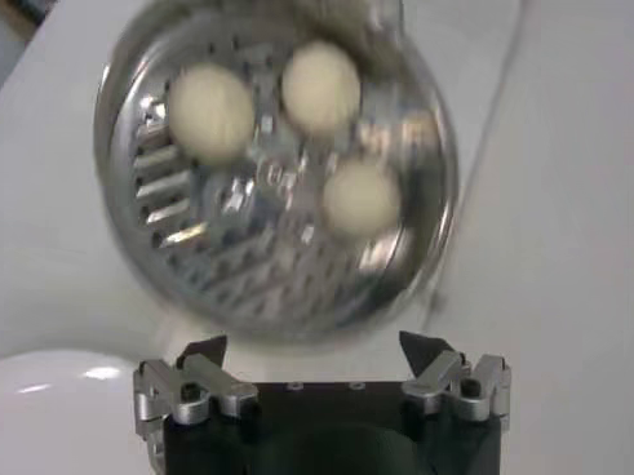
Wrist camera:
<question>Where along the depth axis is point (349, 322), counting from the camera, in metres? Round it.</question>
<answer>0.36 metres.</answer>
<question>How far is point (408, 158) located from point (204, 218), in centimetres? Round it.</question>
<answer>20 centimetres.</answer>
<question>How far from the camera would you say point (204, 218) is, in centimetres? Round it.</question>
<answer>36 centimetres.</answer>
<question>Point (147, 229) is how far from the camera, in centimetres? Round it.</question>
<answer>34 centimetres.</answer>
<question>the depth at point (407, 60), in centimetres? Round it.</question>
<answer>38 centimetres.</answer>
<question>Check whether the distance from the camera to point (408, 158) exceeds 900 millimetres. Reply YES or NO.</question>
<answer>NO.</answer>
